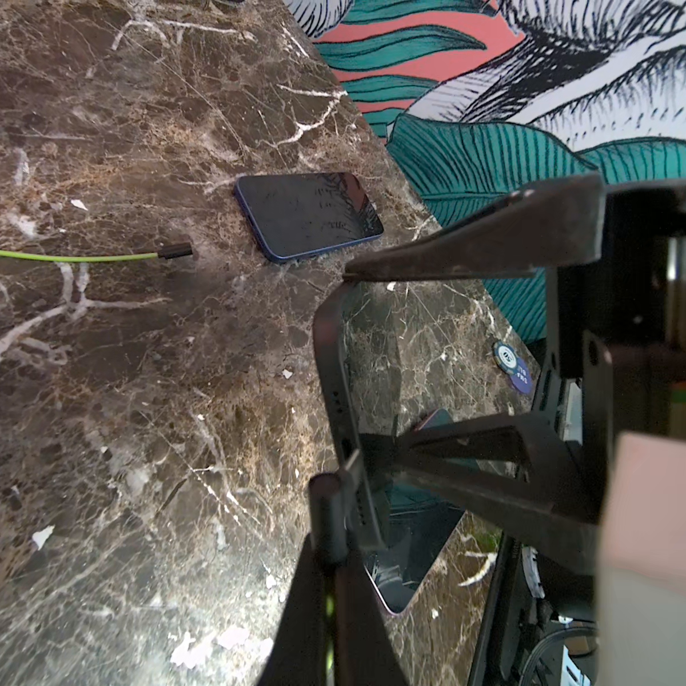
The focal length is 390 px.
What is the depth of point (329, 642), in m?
0.07
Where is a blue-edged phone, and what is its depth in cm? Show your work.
Location: (310, 212)
Edge pixels: (300, 174), (318, 253)
Size in the image = √((318 - 300)² + (253 - 174)²) = 81 px
Actual size ≈ 7.4 cm
Distance = focal length · actual size / size in the image = 390 · 7.4 / 81 = 35.6 cm
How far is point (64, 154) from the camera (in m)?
0.23
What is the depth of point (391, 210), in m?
0.43
